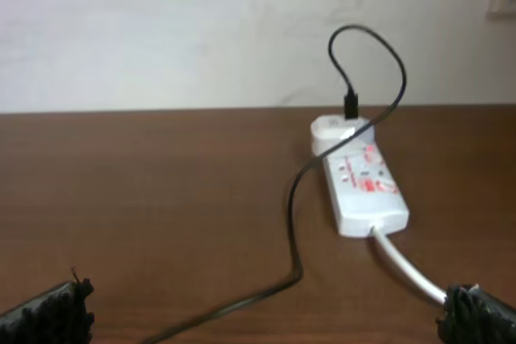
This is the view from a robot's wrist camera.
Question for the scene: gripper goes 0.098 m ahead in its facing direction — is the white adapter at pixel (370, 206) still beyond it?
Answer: yes
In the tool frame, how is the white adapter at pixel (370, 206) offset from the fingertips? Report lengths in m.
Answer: 0.093 m to the right, then 0.112 m down, then 0.237 m forward
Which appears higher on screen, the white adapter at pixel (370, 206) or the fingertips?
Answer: the white adapter at pixel (370, 206)
